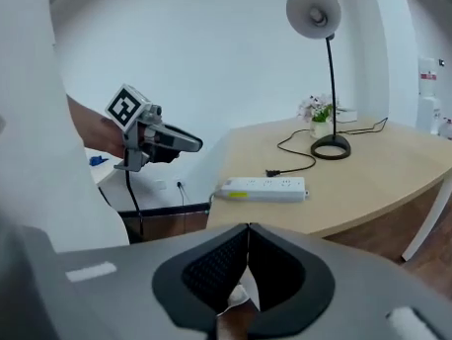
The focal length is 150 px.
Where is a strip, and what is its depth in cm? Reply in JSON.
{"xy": [262, 187], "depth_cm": 34.1}
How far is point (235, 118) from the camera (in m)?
1.119
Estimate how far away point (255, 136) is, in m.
0.821
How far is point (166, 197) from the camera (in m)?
1.365
